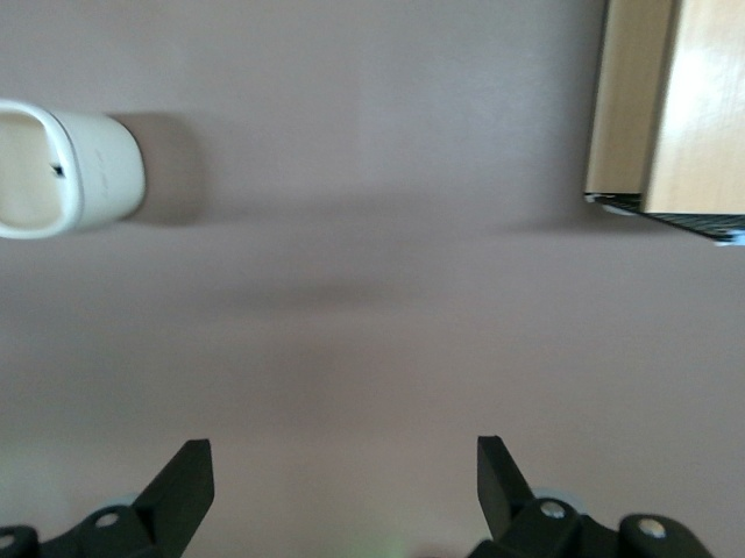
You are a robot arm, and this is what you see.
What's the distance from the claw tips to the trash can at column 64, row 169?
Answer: Around 42.5 cm, I'd say.
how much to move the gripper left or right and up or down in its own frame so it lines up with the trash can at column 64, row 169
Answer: Go 29.0 cm left and 12.3 cm up.
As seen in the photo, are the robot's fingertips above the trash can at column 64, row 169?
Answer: No.
